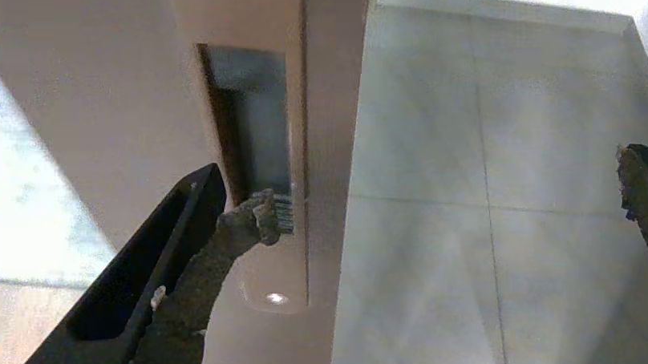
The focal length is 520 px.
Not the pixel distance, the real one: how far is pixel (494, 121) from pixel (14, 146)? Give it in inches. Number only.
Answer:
51.0
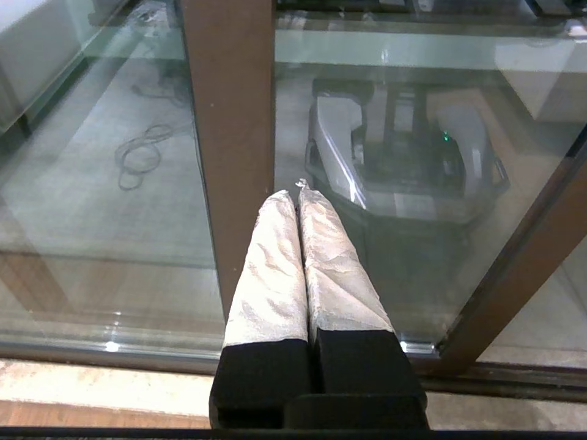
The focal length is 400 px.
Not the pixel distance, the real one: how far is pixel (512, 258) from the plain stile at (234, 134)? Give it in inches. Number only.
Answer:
19.7
